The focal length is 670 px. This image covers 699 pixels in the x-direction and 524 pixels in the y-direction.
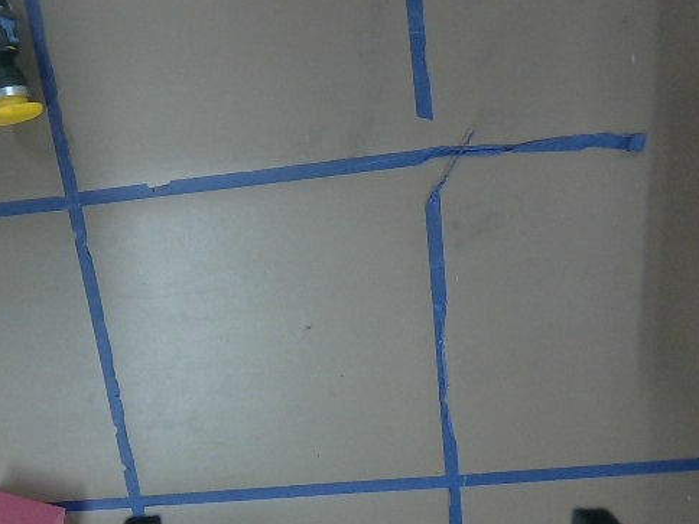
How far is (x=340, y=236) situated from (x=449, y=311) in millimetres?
91

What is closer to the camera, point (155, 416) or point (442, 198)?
point (442, 198)

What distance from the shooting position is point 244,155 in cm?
44.4

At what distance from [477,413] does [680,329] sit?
0.479 ft

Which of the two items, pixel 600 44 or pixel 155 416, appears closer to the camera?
pixel 600 44

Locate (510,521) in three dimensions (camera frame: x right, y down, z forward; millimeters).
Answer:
(118, 192, 494)

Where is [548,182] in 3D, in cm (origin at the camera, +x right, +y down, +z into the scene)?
(12.8, -5.1, 44.2)

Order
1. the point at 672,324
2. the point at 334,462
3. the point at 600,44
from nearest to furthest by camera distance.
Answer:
1. the point at 600,44
2. the point at 672,324
3. the point at 334,462

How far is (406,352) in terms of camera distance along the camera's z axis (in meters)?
0.469

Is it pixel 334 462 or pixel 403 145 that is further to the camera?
pixel 334 462

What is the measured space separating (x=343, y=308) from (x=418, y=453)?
122 mm

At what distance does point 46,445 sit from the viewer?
0.494 meters

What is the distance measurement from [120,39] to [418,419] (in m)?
0.327

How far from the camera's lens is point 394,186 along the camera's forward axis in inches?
17.53

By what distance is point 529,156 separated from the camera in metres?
0.439

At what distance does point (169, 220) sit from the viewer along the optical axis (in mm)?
454

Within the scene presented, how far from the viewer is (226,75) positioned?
1.422 feet

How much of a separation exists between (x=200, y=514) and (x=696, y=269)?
1.290ft

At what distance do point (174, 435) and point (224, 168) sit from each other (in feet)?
0.662

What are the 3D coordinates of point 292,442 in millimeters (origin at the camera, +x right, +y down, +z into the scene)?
(-42, 133, 486)

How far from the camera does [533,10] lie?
16.54 inches

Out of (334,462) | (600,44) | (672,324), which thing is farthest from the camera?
(334,462)

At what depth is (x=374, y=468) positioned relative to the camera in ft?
1.602
